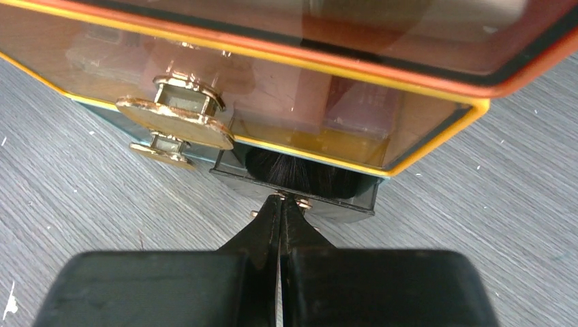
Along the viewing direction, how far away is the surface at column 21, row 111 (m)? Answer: 0.233 metres
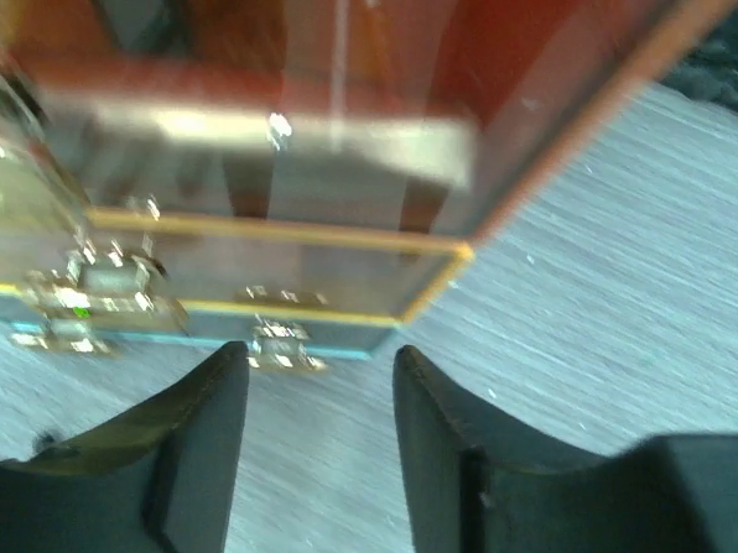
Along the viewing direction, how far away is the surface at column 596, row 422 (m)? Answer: 0.252 metres
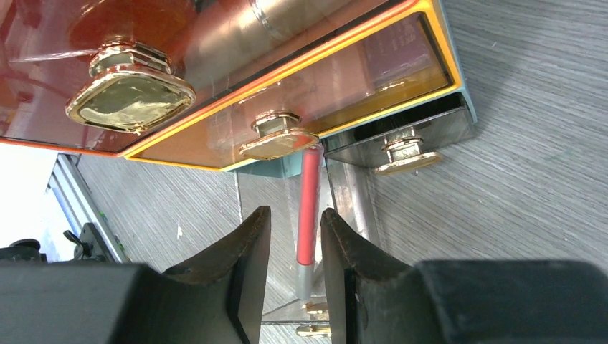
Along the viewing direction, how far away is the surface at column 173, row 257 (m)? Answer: 0.375 metres
